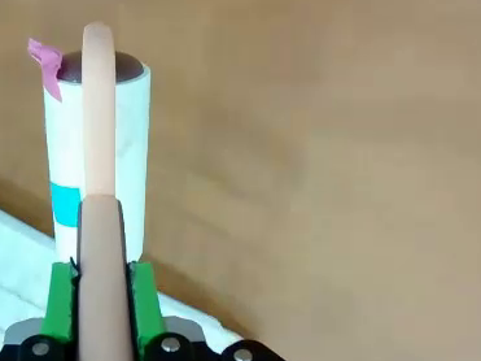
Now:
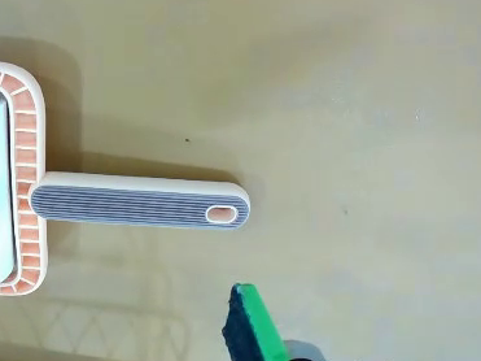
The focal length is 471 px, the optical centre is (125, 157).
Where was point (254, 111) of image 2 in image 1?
[406, 126]
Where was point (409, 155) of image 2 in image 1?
[476, 200]
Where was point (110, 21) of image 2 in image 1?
[352, 19]
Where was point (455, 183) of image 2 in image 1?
out of view
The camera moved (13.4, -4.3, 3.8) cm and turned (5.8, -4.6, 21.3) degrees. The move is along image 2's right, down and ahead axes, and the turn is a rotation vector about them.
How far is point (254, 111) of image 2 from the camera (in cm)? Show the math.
Match in image 1: (406, 126)
Lens distortion: too large to triangulate
Depth ~ 23.6 cm
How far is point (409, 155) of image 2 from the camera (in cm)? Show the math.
Match in image 1: (476, 200)
Lens distortion: too large to triangulate
Depth ~ 23.3 cm
